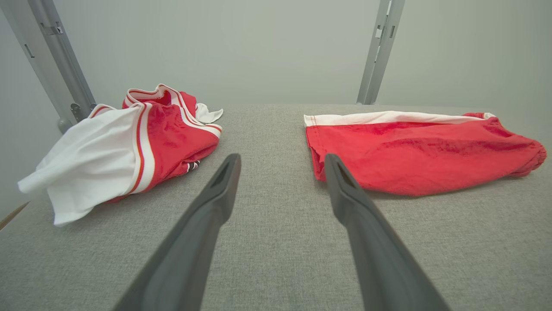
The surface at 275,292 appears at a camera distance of 7 in.
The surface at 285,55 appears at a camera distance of 27 in.
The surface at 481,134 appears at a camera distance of 10 in.
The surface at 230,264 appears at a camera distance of 7 in.
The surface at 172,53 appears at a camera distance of 27 in.
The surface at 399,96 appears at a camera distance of 31 in.
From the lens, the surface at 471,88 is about 30 in away.
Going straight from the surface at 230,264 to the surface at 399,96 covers 33 in.
